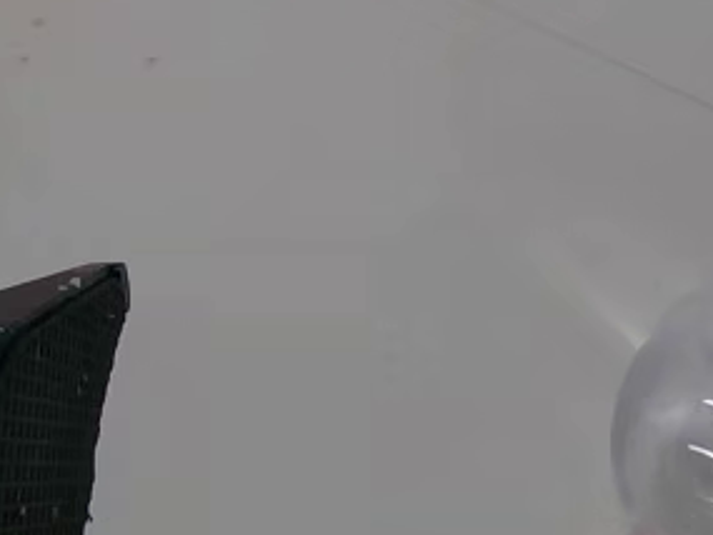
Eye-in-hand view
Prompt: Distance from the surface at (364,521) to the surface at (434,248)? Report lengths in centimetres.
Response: approximately 9 cm

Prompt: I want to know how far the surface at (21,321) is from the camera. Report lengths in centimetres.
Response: approximately 8 cm

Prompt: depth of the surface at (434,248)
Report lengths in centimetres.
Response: approximately 31 cm

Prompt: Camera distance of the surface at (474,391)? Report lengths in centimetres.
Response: approximately 28 cm

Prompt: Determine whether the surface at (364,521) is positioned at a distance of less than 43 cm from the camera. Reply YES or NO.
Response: YES

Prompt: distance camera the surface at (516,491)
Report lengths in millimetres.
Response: approximately 258 mm

